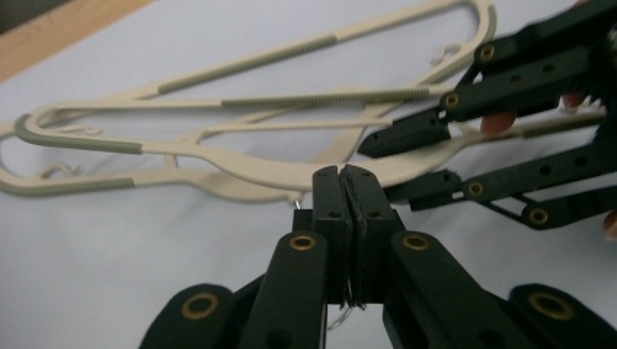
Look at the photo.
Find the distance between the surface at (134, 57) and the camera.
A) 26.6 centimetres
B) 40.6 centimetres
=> A
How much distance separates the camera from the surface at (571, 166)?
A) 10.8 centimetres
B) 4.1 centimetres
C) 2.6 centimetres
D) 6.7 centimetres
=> A
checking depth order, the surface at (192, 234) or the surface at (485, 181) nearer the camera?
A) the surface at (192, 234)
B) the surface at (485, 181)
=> B
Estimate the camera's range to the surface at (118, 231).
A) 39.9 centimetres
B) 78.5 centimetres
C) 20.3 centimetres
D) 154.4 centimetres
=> C
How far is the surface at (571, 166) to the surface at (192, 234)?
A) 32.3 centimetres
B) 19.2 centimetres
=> B
